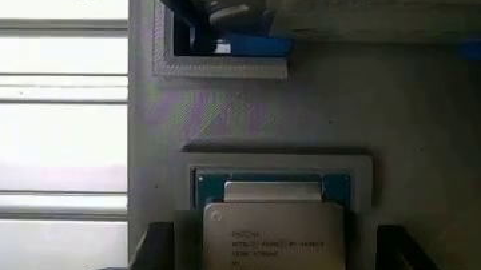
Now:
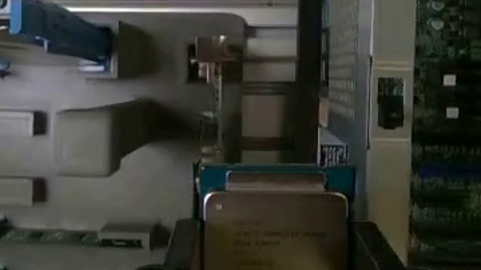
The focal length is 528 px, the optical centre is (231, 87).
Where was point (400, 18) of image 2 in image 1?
out of view
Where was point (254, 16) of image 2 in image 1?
out of view
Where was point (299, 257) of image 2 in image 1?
moved
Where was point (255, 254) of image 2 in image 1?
moved
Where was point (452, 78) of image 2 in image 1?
out of view
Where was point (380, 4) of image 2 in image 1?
out of view
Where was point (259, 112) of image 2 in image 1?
out of view
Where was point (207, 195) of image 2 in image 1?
moved
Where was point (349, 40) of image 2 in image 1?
out of view
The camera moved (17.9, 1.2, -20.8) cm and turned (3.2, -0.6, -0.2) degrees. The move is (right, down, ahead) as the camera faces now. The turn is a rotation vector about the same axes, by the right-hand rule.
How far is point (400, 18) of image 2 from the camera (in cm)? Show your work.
Match in image 1: out of view, so can't triangulate
Depth ≈ 20.0 cm
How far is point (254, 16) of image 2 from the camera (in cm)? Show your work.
Match in image 1: out of view, so can't triangulate
Depth ≈ 37.2 cm
